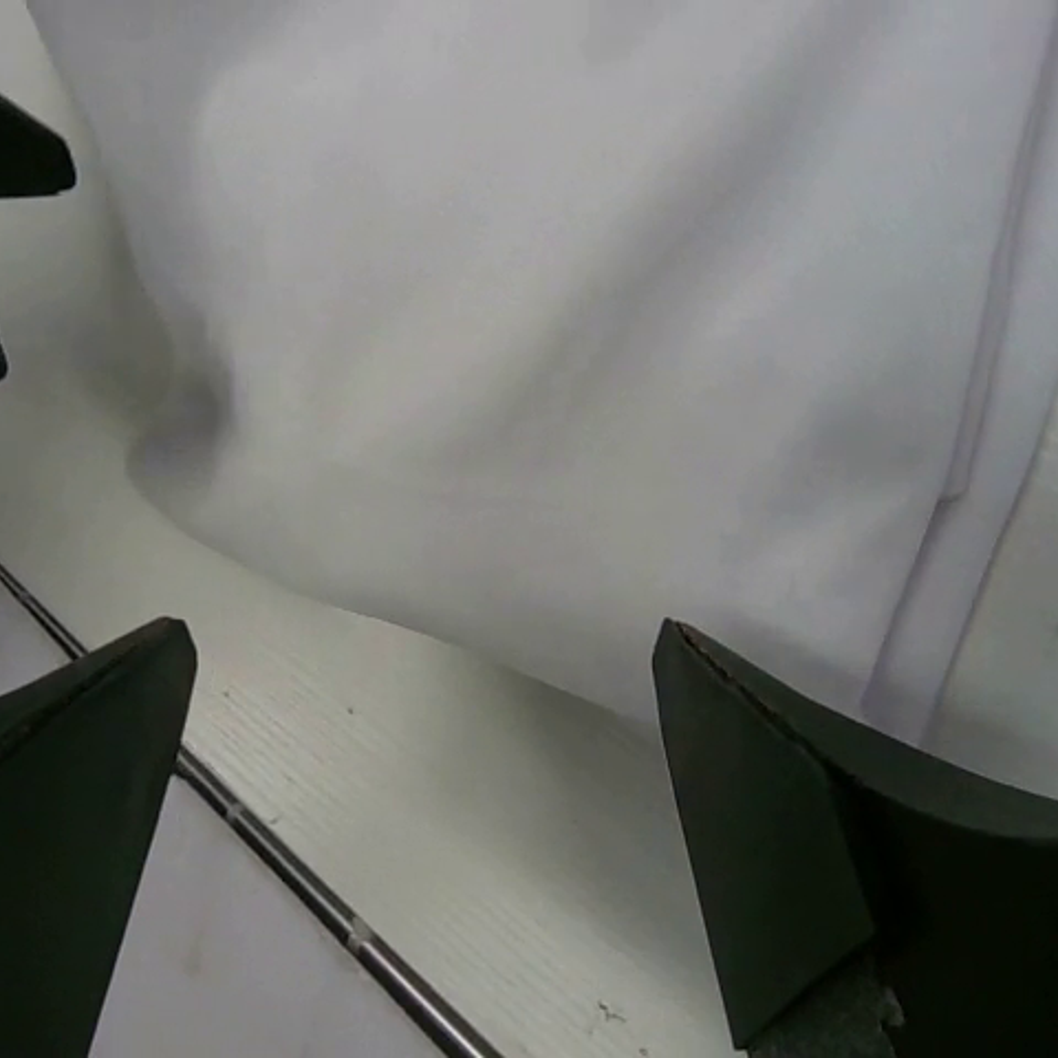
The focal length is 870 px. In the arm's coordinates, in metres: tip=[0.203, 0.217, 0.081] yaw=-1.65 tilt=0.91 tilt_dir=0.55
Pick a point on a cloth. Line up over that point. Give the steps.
Cloth: at (578, 314)
Spot straight below the gripper: (606, 571)
Error right in the picture ≈ -0.009 m
Error up in the picture ≈ 0.058 m
Picture right, in the arm's axes = (cos(yaw), sin(yaw)) = (cos(-1.65), sin(-1.65)) = (-0.079, -0.997)
Picture up, in the arm's axes = (-sin(yaw), cos(yaw)) = (0.997, -0.079)
Move = error right × picture right + error up × picture up = -0.009 × (-0.079, -0.997) + 0.058 × (0.997, -0.079) = (0.059, 0.004) m
Target = tip + move = (0.203, 0.217) + (0.059, 0.004) = (0.262, 0.221) m
Length of the move = √(0.059² + 0.004²) = 0.059 m
Lined up already (within 0.02 m)? 0.059 ≥ 0.02, so no
